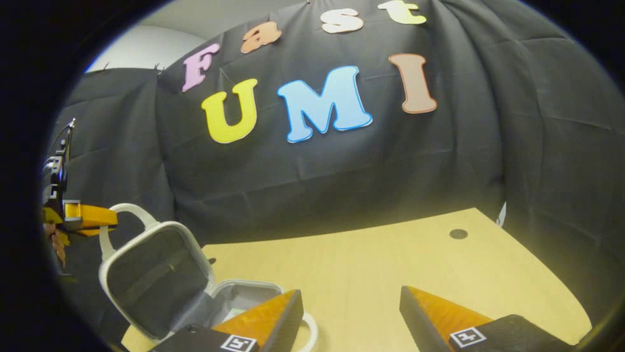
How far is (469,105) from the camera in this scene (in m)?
0.615

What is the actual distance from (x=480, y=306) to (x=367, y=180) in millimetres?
657

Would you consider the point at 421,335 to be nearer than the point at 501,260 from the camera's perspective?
Yes

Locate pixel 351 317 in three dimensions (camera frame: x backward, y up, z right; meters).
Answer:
(-0.312, -0.318, 0.065)

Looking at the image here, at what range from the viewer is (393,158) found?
76.5cm

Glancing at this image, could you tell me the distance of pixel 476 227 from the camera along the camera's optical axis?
1.545 feet

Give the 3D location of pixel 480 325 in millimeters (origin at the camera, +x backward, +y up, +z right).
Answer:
(-44, -76, 74)

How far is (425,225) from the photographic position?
0.587m

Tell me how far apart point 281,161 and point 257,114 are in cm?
28.5

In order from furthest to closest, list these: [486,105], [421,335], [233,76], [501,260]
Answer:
[233,76] > [486,105] > [501,260] > [421,335]

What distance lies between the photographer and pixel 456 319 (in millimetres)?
61

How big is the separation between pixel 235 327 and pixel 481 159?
0.947 metres

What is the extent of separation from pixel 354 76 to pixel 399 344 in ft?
3.177

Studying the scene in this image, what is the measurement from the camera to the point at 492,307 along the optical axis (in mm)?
191

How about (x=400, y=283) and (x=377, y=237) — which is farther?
(x=377, y=237)

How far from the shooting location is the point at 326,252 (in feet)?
1.935

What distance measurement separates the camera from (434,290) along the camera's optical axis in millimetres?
310

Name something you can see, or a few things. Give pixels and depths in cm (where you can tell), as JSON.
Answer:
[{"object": "bench", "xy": [372, 267], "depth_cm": 45.9}, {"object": "suitcase lid", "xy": [155, 278]}]
